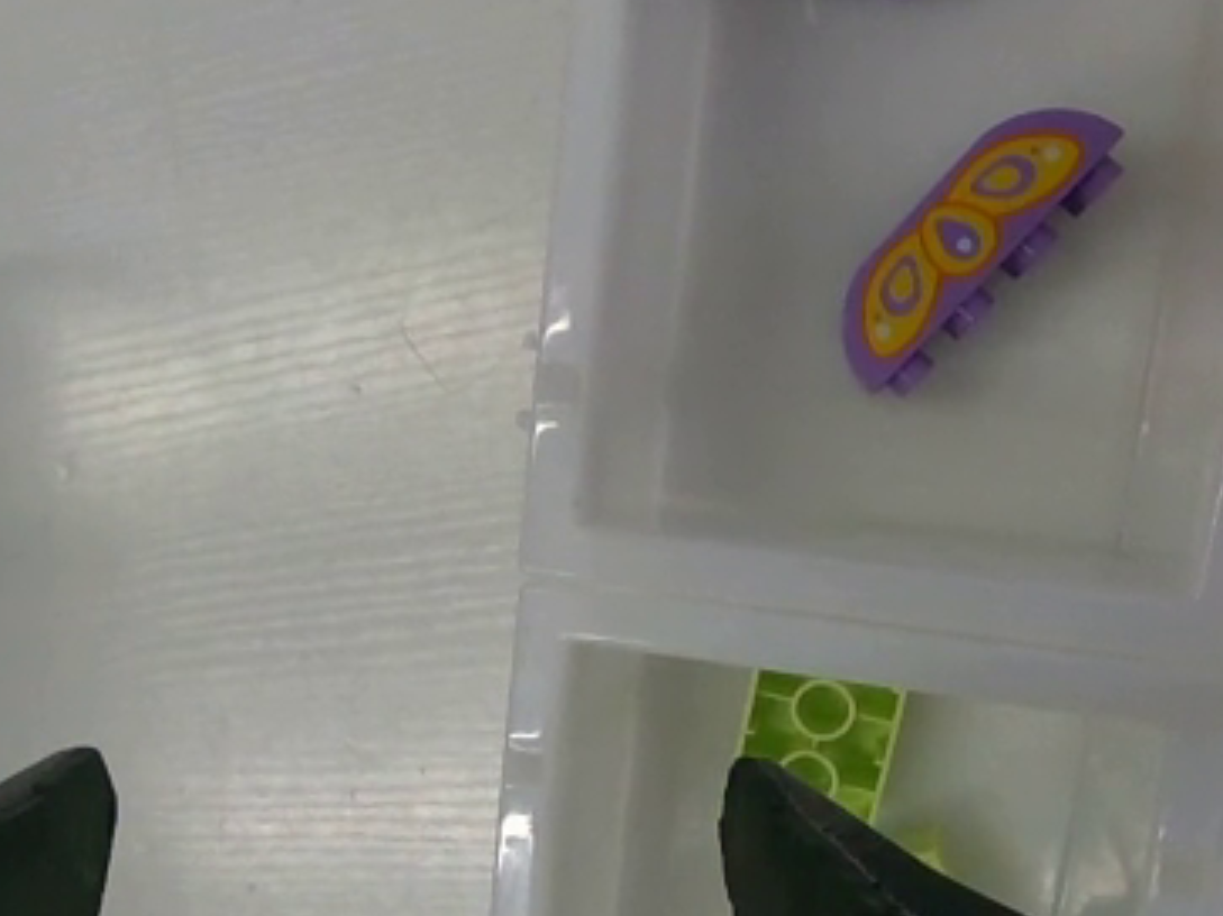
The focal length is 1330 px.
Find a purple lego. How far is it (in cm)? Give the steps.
Pixel: (982, 223)
Edges: (926, 195), (1009, 273)
Apparent size = √((1009 − 926)² + (273 − 195)²) = 114 px
True size ≈ 2.1 cm
Distance = focal length × true size / apparent size = 1330 × 2.1 / 114 = 24.5 cm
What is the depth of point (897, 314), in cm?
25.2
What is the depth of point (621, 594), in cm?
23.1
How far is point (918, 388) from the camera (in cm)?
28.2
